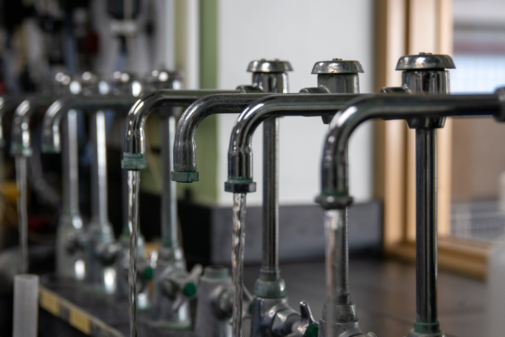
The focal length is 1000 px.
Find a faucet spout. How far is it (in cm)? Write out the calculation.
Position in the image: (387, 111)
Opposite edges: (322, 163), (499, 89)
Size in the image = sqrt((499 - 322)**2 + (163 - 89)**2) = 192 px
True size ~ 13.8 cm
Distance = focal length * true size / size in the image = 1000 * 13.8 / 192 = 71.9 cm
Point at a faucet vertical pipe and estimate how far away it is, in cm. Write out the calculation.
Position in the image: (270, 206)
Opposite edges: (270, 60), (270, 279)
Size in the image = 279 - 60 = 219 px
True size ~ 21.9 cm
Distance = focal length * true size / size in the image = 1000 * 21.9 / 219 = 100.0 cm
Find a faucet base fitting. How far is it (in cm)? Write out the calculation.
Position in the image: (270, 288)
Opposite edges: (254, 288), (285, 289)
Size in the image = sqrt((285 - 254)**2 + (289 - 288)**2) = 31 px
True size ~ 3.1 cm
Distance = focal length * true size / size in the image = 1000 * 3.1 / 31 = 100.0 cm
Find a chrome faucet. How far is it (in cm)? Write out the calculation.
Position in the image: (72, 172)
Opposite edges: (64, 276), (77, 94)
Size in the image = sqrt((77 - 64)**2 + (276 - 94)**2) = 182 px
True size ~ 25.8 cm
Distance = focal length * true size / size in the image = 1000 * 25.8 / 182 = 141.8 cm
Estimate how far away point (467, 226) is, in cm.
171.4
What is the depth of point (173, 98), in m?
0.947
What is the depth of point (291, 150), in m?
1.589
